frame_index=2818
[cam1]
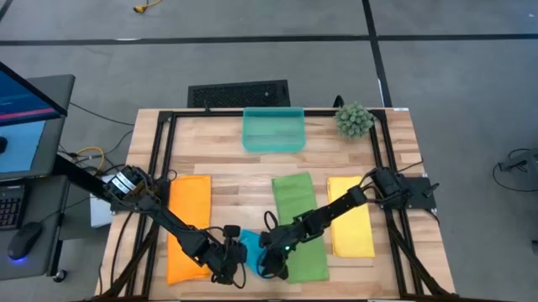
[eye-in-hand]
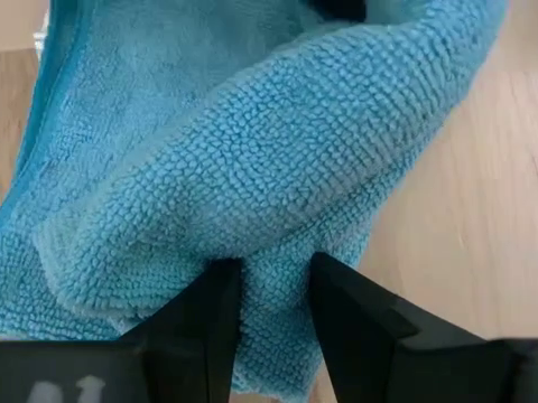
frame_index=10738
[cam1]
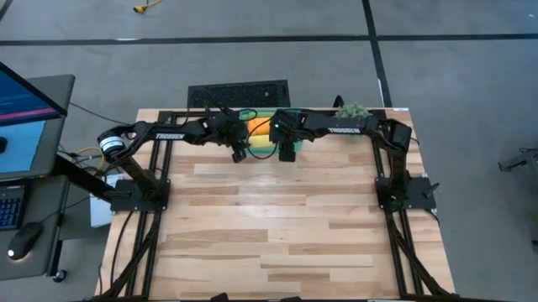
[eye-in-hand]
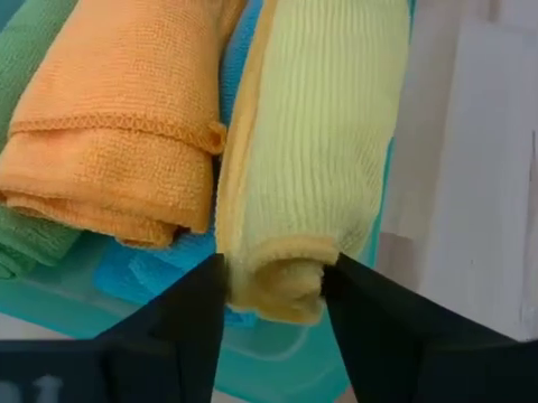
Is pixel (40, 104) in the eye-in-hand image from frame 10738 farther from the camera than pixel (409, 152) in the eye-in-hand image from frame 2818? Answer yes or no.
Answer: Yes.
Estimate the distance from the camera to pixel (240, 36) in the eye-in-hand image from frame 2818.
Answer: 11.9 centimetres.
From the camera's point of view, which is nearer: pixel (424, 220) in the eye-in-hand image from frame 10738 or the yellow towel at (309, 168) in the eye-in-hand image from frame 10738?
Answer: The yellow towel at (309, 168) in the eye-in-hand image from frame 10738.
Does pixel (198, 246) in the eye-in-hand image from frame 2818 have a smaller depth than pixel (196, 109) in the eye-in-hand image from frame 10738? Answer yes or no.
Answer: Yes.
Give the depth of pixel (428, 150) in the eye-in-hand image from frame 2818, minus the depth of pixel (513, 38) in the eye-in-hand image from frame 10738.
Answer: -10.5 centimetres.
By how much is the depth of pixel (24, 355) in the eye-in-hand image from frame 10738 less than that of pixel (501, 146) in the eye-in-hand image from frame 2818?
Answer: 8.8 centimetres.
